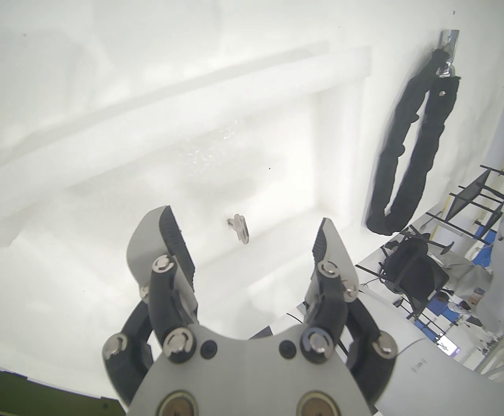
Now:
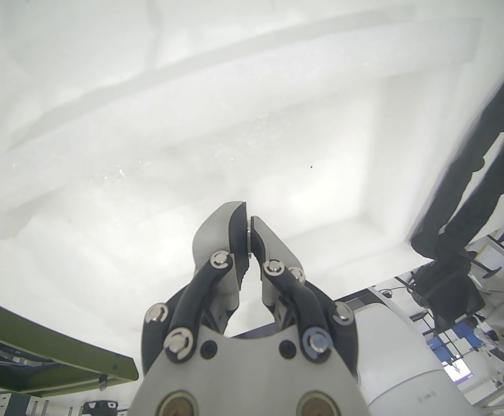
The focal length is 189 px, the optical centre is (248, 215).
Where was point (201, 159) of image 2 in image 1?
[177, 169]
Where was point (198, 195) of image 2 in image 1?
[178, 202]
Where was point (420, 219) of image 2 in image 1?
[367, 203]
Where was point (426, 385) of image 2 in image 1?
[415, 356]
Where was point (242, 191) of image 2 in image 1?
[217, 194]
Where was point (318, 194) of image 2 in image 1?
[280, 190]
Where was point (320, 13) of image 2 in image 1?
[257, 50]
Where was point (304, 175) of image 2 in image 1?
[265, 174]
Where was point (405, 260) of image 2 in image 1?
[366, 243]
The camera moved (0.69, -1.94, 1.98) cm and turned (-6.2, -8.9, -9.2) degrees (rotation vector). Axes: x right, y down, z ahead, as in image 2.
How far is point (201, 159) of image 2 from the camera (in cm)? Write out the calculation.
Match in image 1: (177, 169)
Lens distortion: small
Without the rotation = (177, 169) rotated by (6.2, 8.9, 9.2) degrees = (217, 141)
Parallax in y = 141 − 159 = -18 px
Pixels from centre = 141 − 215 = -74 px
Depth = (focal length × move down − pixels from centre × move ahead) ÷ parallax = (189 × (-1.94) − (-74) × 1.98) ÷ (-18) = (-366.66 − (-146.52)) ÷ (-18) = -220.14 ÷ (-18) = 12.2 cm
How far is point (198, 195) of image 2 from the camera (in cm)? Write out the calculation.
Match in image 1: (178, 202)
Lens distortion: small
Without the rotation = (178, 202) rotated by (6.2, 8.9, 9.2) degrees = (213, 174)
Parallax in y = 174 − 195 = -21 px
Pixels from centre = 174 − 215 = -41 px
Depth = (focal length × move down − pixels from centre × move ahead) ÷ parallax = (189 × (-1.94) − (-41) × 1.98) ÷ (-21) = (-366.66 − (-81.18)) ÷ (-21) = -285.48 ÷ (-21) = 13.6 cm
